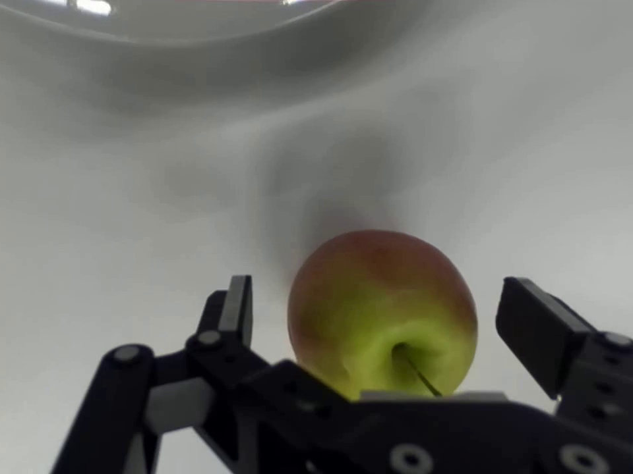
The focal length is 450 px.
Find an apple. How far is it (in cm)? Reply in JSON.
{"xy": [380, 302], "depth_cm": 13.6}
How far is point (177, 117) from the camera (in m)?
0.169
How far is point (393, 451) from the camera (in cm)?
7.2
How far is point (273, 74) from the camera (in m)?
0.168
